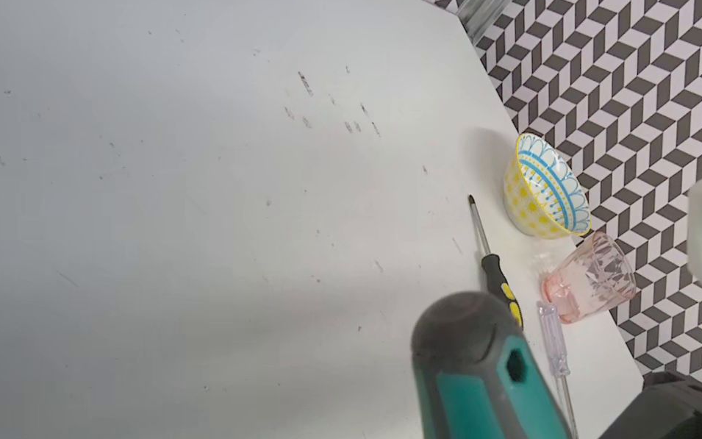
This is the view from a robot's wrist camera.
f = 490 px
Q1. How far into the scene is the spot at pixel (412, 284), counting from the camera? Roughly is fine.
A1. 16 inches

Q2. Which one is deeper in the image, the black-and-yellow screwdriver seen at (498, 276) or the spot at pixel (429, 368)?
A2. the black-and-yellow screwdriver seen at (498, 276)

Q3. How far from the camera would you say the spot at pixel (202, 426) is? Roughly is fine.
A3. 11 inches

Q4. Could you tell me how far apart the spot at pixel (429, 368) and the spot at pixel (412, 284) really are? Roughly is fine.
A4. 13 inches

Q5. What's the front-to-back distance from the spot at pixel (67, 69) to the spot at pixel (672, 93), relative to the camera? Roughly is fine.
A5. 9 inches

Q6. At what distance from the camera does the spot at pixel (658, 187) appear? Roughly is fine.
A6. 23 inches

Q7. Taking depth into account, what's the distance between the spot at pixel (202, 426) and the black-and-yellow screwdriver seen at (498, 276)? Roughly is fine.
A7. 11 inches

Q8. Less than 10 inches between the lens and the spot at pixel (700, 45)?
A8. no

